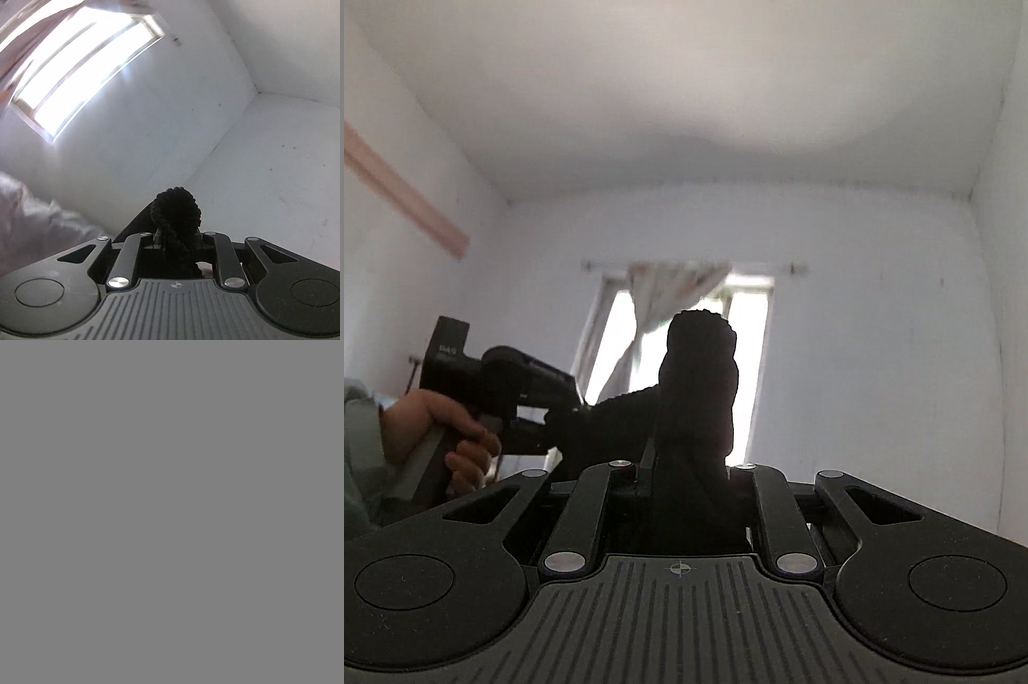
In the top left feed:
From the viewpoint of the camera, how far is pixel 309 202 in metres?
0.978

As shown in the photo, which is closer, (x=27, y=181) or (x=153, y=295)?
(x=153, y=295)

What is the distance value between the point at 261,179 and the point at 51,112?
1.531 metres

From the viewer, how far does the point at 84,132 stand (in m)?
1.199

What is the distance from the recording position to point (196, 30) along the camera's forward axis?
4.402 ft

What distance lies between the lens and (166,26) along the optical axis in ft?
4.026

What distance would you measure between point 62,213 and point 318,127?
1.801 meters

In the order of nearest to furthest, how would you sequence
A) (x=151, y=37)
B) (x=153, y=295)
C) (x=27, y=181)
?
(x=153, y=295)
(x=27, y=181)
(x=151, y=37)

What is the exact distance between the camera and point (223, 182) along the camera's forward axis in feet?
4.901

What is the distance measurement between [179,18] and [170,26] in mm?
135

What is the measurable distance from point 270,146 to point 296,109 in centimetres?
49.4

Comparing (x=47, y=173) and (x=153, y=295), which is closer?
(x=153, y=295)

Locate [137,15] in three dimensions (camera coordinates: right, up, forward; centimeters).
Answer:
(-25.1, 114.7, 110.1)

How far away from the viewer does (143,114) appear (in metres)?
1.366

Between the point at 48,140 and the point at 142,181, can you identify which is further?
the point at 142,181

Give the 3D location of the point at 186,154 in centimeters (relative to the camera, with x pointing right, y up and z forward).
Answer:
(13.5, 12.9, 162.6)

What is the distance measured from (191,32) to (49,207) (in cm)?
159.3

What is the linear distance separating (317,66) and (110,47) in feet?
5.254

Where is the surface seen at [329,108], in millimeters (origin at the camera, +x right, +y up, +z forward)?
(1361, 558, 1207)

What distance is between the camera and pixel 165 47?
4.215 feet

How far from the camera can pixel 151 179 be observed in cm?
153.2

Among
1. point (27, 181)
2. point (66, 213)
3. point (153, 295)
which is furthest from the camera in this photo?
point (27, 181)

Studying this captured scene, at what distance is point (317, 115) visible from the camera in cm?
126.0
